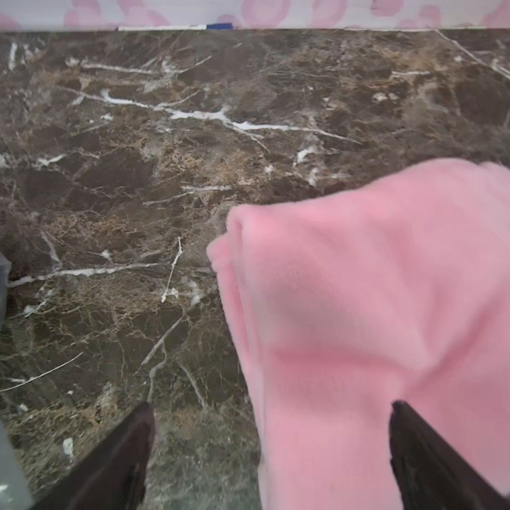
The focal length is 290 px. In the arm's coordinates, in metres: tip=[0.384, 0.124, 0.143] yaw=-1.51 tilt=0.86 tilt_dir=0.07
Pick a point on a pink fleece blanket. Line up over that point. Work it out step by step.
Pink fleece blanket: pixel (394, 289)
Going straight down, the gripper lands at: (274, 405)
Error right in the picture ≈ 0.076 m
Error up in the picture ≈ 0.063 m
Picture right, in the arm's axes = (cos(yaw), sin(yaw)) = (cos(-1.51), sin(-1.51)) = (0.061, -0.998)
Picture up, in the arm's axes = (-sin(yaw), cos(yaw)) = (0.998, 0.061)
Move = error right · picture right + error up · picture up = 0.076 · (0.061, -0.998) + 0.063 · (0.998, 0.061) = (0.068, -0.072) m
Goal = tip + move = (0.384, 0.124) + (0.068, -0.072) = (0.452, 0.052) m
Length of the move = √(0.068² + (-0.072)²) = 0.099 m
Lined up before the move (within 0.02 m)? 0.099 ≥ 0.02, so no
